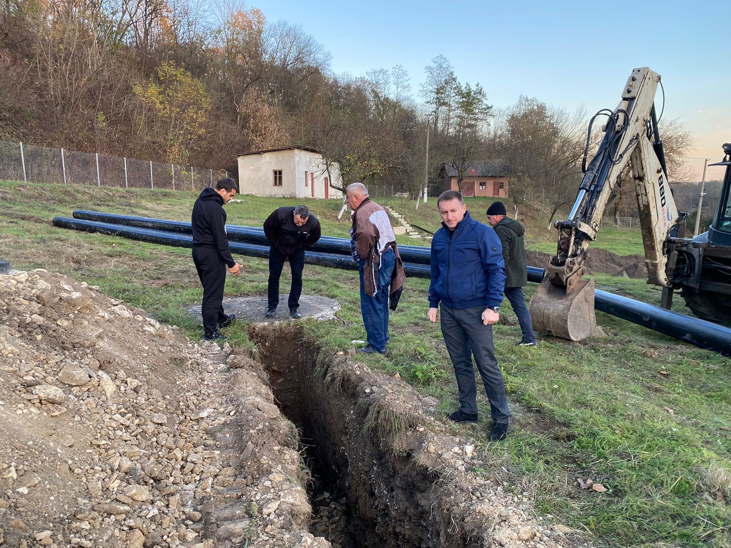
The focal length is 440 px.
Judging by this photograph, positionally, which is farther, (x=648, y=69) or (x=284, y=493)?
(x=648, y=69)

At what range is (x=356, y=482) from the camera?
4270 millimetres

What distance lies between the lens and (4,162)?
18531 mm

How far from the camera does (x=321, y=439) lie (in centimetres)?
527

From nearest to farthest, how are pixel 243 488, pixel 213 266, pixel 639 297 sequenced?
pixel 243 488 → pixel 213 266 → pixel 639 297

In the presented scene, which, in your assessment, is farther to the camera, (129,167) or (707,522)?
(129,167)

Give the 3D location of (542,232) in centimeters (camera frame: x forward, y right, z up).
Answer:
(3506, 1395, 327)

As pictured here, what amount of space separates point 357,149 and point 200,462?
81.8 feet

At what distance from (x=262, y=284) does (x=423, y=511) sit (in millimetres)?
5603

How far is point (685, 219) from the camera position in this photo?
25.7 ft

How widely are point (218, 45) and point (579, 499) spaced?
153 ft

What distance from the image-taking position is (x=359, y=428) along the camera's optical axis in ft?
14.0

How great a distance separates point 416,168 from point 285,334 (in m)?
29.6

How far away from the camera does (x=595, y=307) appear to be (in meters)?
7.32

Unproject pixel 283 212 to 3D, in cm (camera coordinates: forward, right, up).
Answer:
(596, -110, 83)

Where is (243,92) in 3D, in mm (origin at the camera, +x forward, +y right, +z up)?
(41719, -11443, 17110)

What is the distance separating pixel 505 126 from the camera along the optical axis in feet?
157

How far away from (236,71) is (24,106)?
2305 centimetres

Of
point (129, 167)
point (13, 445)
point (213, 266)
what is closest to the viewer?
point (13, 445)

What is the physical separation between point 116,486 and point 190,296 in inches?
187

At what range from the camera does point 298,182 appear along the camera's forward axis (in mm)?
32719

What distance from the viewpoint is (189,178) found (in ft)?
96.2

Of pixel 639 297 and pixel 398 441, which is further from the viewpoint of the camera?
pixel 639 297
